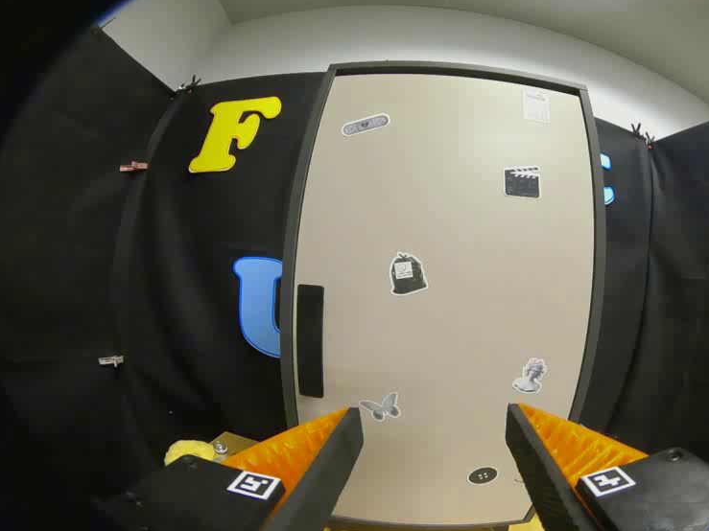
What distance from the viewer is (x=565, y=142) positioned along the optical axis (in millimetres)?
287

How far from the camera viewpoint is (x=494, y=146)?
31.6 centimetres

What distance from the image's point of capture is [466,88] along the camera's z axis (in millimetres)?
325

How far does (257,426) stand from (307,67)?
4.265 feet

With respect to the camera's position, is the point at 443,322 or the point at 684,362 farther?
the point at 684,362

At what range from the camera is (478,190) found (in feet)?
1.057

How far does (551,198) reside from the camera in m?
0.294

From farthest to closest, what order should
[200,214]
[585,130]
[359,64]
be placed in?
1. [200,214]
2. [359,64]
3. [585,130]

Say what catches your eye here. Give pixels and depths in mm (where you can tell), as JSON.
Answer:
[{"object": "closed shoe cabinet door", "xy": [448, 302], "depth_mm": 331}, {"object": "pale wall", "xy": [437, 34]}]

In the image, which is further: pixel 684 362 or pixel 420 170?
pixel 684 362

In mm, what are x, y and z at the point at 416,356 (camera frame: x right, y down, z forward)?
(68, 119, 341)

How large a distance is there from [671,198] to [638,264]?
271mm

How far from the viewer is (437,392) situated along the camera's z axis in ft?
1.094

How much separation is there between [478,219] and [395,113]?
189 mm

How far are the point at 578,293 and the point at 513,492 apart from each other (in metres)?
0.360

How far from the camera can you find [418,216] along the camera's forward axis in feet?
1.124

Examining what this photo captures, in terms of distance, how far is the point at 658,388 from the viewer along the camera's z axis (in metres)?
0.506

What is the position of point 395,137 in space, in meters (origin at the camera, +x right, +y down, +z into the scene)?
(0.042, -0.179, 0.353)
